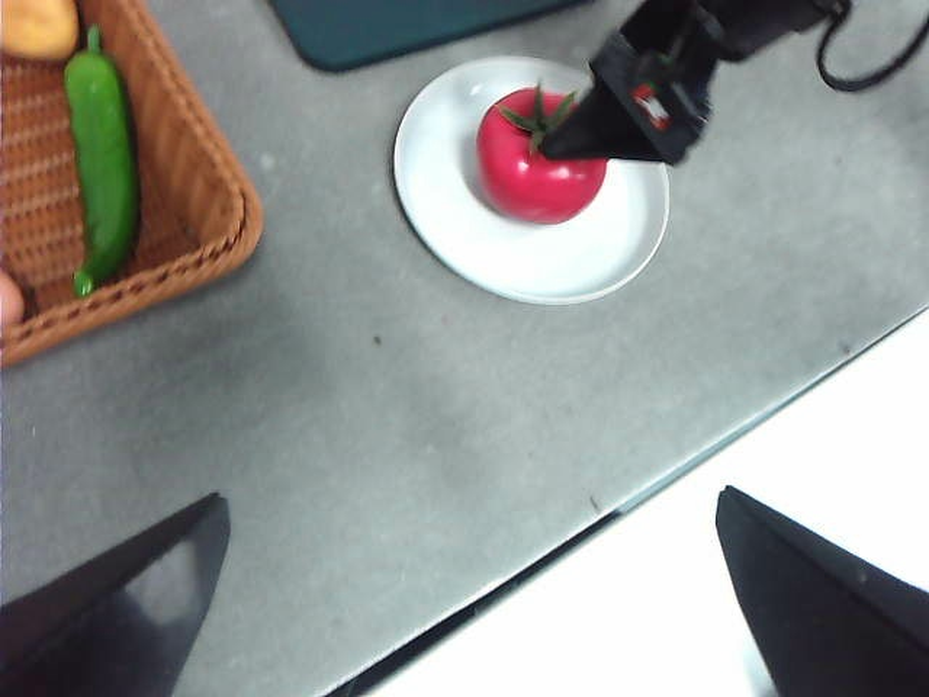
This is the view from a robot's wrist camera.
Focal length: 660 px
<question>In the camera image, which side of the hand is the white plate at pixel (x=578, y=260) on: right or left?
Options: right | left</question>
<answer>right</answer>
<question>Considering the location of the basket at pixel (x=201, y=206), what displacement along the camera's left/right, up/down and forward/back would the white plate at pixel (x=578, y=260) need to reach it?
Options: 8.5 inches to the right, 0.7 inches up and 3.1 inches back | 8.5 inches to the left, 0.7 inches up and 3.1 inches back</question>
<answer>8.5 inches to the left, 0.7 inches up and 3.1 inches back</answer>
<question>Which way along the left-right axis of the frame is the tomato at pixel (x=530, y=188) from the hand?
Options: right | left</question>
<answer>right</answer>
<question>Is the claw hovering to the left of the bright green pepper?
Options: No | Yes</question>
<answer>No</answer>
